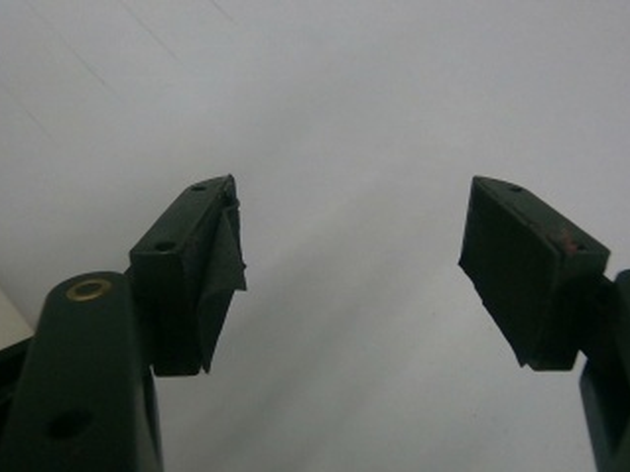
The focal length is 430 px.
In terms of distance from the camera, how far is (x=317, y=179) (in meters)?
0.18

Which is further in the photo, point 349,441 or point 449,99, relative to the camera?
point 449,99

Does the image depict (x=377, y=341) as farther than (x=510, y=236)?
Yes

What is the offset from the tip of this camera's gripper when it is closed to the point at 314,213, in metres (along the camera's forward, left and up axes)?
(0.068, 0.010, 0.005)

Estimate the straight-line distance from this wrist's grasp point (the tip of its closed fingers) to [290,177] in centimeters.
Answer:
7.6

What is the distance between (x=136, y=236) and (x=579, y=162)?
0.19 m

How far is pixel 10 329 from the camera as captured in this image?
153 mm

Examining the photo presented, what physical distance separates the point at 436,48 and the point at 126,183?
0.495 ft

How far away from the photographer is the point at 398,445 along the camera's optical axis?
0.16 meters

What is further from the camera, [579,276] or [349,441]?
[349,441]

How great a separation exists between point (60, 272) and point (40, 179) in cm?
3.9

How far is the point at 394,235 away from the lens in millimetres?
175

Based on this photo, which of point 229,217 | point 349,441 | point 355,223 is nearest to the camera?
point 229,217

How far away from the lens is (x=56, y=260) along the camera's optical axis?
164 millimetres

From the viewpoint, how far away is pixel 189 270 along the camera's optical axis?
0.08 m

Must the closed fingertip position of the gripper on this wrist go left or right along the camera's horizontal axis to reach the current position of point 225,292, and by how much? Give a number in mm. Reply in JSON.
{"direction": "left", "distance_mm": 29}

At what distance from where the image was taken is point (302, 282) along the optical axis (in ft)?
0.55

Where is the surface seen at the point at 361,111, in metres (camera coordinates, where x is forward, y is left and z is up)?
(0.188, -0.021, 0.055)

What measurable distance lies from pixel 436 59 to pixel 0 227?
0.640 feet

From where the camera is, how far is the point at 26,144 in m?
0.17

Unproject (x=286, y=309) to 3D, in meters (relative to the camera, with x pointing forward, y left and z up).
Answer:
(0.165, 0.011, -0.028)

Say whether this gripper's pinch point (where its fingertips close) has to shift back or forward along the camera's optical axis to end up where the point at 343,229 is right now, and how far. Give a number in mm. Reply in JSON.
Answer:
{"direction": "forward", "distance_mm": 67}

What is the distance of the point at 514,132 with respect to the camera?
19.1cm

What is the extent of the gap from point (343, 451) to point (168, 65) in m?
0.17

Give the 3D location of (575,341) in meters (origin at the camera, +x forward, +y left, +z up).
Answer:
(0.080, -0.051, -0.020)

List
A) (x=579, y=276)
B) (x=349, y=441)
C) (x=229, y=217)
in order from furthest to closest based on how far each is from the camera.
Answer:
(x=349, y=441) → (x=229, y=217) → (x=579, y=276)

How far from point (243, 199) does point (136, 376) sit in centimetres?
12.1
